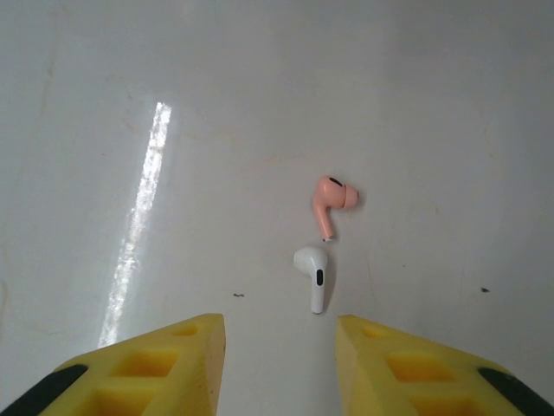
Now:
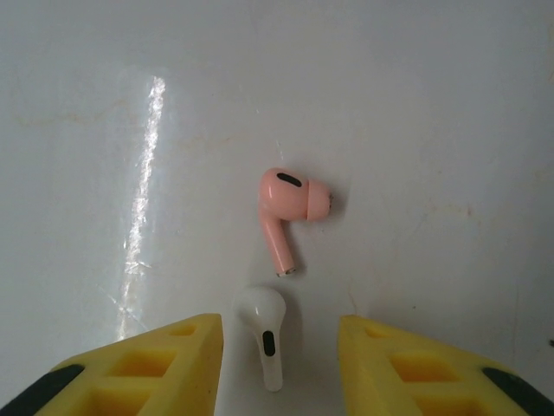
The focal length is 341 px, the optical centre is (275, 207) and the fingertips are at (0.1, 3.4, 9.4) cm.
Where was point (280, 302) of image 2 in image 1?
[324, 255]
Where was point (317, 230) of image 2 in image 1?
[347, 215]
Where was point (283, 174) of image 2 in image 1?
[332, 178]
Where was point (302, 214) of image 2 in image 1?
[342, 203]
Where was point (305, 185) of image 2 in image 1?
[344, 186]
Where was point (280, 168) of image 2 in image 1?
[329, 175]
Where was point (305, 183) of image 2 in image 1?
[344, 185]
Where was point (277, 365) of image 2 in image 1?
[321, 294]
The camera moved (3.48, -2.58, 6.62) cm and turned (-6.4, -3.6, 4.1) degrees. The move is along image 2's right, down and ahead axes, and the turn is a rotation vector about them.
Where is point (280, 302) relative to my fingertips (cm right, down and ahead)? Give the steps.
Match in image 1: (324, 255)
Lens distortion: small
Corrected for the turn = (324, 255) rotated by (6.4, 3.6, -4.1) degrees = (348, 213)
Disparity in y = 213 - 302 = -89 px
Pixels from centre = 213 - 207 = 6 px
Depth = (focal length * move down - pixels from centre * move ahead) / disparity = (341 * (-2.58) - 6 * 6.62) / (-89) = (-879.78 - 39.72) / (-89) = -919.5 / (-89) = 10.3 cm
Right of the camera = (x - centre x) * depth / focal length = (280 - 275) * 10.3 / 341 = 0.2 cm
Down from the camera = (y - centre y) * depth / focal length = (302 - 207) * 10.3 / 341 = 2.9 cm
From the fingertips = (right, down, depth) - fingertips = (0.2, 2.9, 10.3) - (0.1, 3.4, 9.4) = (0.1, -0.5, 0.9) cm
Between the fingers? maybe
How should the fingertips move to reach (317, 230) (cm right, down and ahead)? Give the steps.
Match in image 1: (347, 215)
Lens distortion: small
Corrected for the turn = (347, 215) rotated by (6.4, 3.6, -4.1) degrees = (369, 171)
Disparity in y = 171 - 230 = -59 px
Pixels from centre = 171 - 207 = -36 px
Depth = (focal length * move down - pixels from centre * move ahead) / disparity = (341 * (-2.58) - (-36) * 6.62) / (-59) = (-879.78 - (-238.32)) / (-59) = -641.46 / (-59) = 10.9 cm
Right of the camera = (x - centre x) * depth / focal length = (317 - 275) * 10.9 / 341 = 1.3 cm
Down from the camera = (y - centre y) * depth / focal length = (230 - 207) * 10.9 / 341 = 0.7 cm
From the fingertips = (right, down, depth) - fingertips = (1.3, 0.7, 10.9) - (0.1, 3.4, 9.4) = (1.2, -2.7, 1.5) cm
Between the fingers? no
